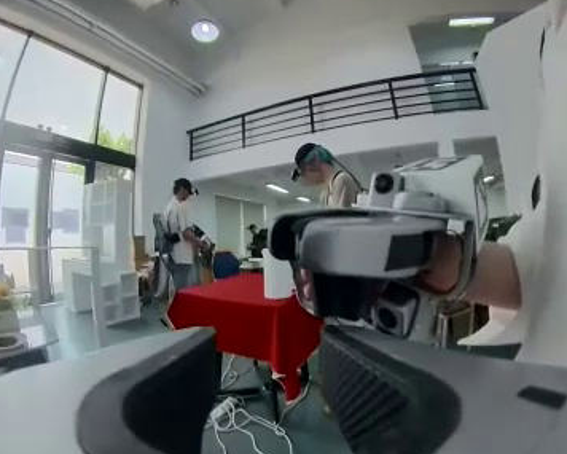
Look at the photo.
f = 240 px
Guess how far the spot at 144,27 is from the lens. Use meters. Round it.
The spot at 144,27 sits about 3.76m away.

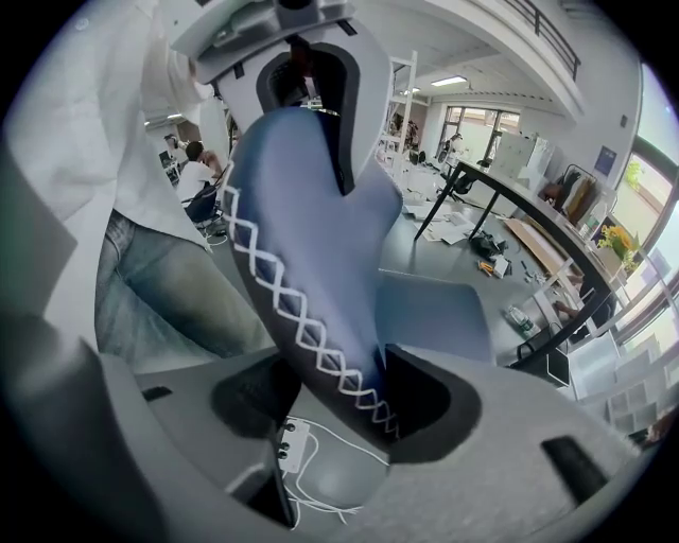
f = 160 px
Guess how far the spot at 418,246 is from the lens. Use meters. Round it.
The spot at 418,246 sits about 1.32m away.

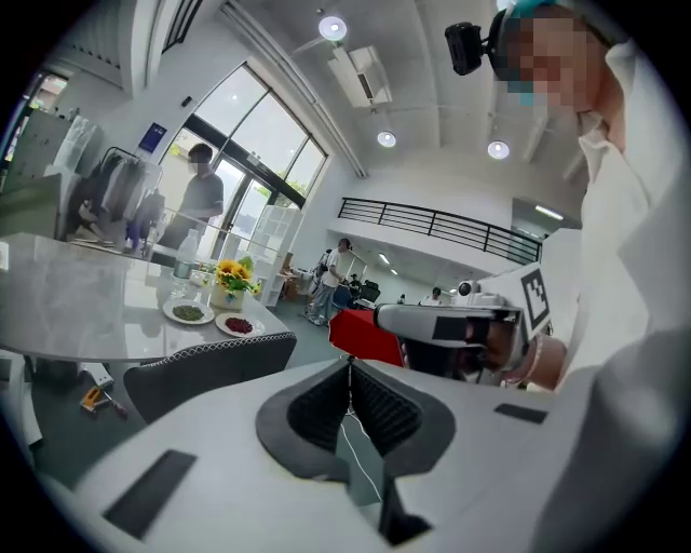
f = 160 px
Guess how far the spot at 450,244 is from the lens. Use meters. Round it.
The spot at 450,244 sits about 3.74m away.

